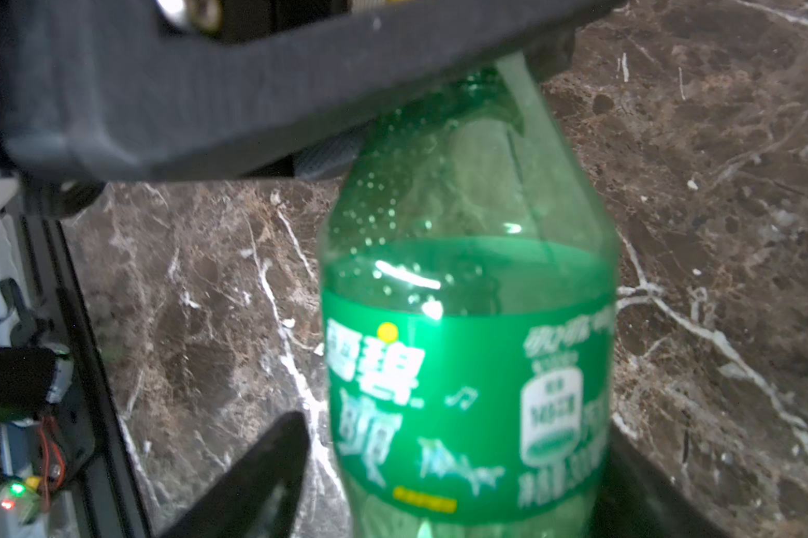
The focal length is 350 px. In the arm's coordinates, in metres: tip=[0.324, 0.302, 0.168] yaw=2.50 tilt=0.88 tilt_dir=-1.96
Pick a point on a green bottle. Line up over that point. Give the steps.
Green bottle: pixel (435, 456)
Going straight down, the gripper lands at: (436, 427)
Gap right in the image ≈ 0.012 m
Gap up in the image ≈ 0.002 m
Image right, in the arm's axes = (cos(yaw), sin(yaw)) = (cos(2.50), sin(2.50)) = (-0.801, 0.598)
Image up, in the arm's axes = (-sin(yaw), cos(yaw)) = (-0.598, -0.801)
Move = gap right × image right + gap up × image up = 0.012 × (-0.801, 0.598) + 0.002 × (-0.598, -0.801) = (-0.011, 0.006) m
Goal = tip + move = (0.324, 0.302) + (-0.011, 0.006) = (0.313, 0.308) m
Distance to move = √((-0.011)² + 0.006²) = 0.013 m
Lined up before moving (within 0.02 m)? 0.013 < 0.02, so yes
